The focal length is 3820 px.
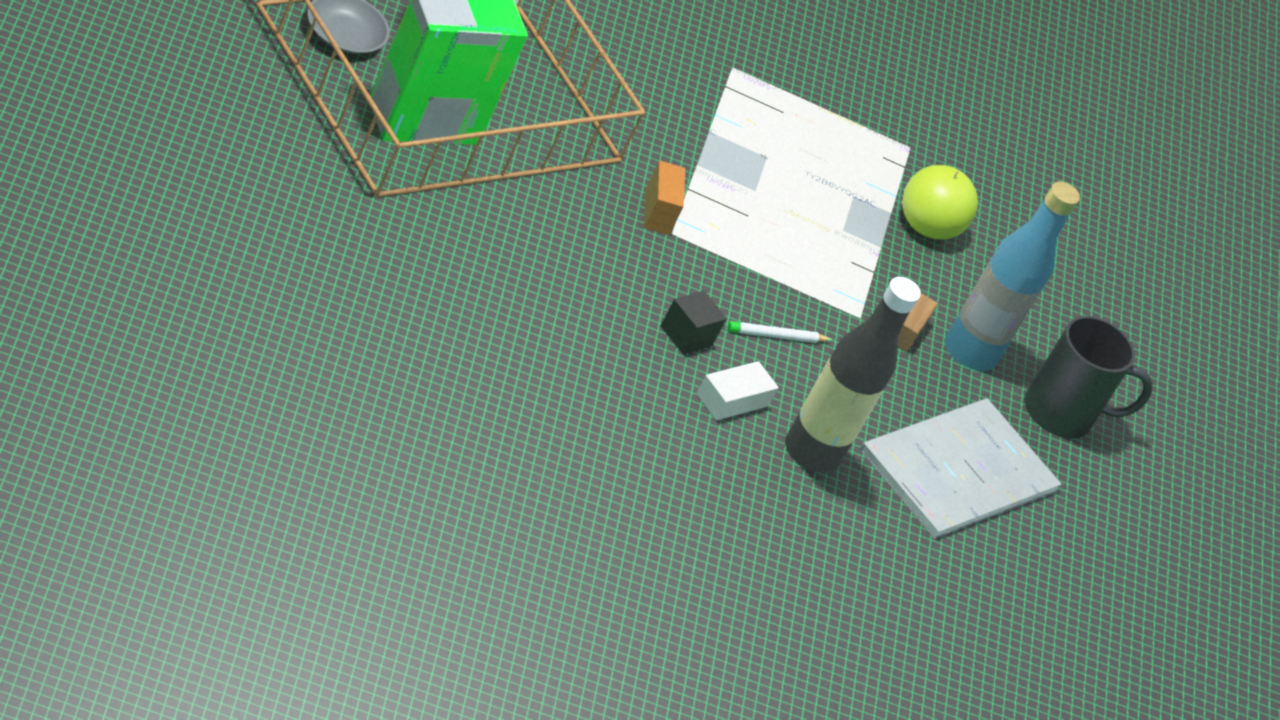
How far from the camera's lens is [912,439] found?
12.406 feet

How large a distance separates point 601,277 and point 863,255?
0.32 m

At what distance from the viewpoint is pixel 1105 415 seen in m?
3.93

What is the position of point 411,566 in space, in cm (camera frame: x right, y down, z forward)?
(-20.6, 18.6, 344.2)

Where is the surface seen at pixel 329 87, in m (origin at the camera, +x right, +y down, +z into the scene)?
(-0.313, -0.274, 3.851)

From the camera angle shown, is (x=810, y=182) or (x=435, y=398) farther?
(x=810, y=182)

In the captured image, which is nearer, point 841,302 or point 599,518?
point 599,518

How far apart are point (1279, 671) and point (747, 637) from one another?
577mm

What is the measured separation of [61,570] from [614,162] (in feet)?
2.87

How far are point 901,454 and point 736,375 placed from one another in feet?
0.60

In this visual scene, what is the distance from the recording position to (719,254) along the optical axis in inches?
153.02

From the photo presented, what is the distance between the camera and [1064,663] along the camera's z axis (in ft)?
11.99

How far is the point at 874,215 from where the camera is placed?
401.8 cm

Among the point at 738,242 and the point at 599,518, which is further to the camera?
the point at 738,242

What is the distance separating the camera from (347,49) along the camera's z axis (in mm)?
3873

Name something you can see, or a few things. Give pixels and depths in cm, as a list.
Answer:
- mug (1084, 378): 382.3 cm

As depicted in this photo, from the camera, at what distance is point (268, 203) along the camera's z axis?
3.70 m

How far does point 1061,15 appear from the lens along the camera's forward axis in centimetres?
438.8
